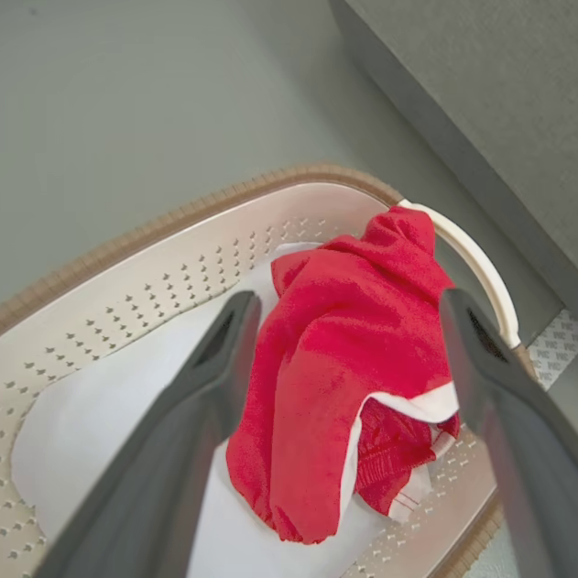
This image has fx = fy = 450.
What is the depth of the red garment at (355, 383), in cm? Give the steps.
True size ~ 18.3 cm
Edge pixels: (317, 542), (398, 208)
Size in the image = sqrt((398 - 317)**2 + (542 - 208)**2) = 344 px
Distance = focal length * true size / size in the image = 450 * 18.3 / 344 = 23.9 cm
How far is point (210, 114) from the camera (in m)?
0.467
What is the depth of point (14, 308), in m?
0.221
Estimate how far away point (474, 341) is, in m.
0.089
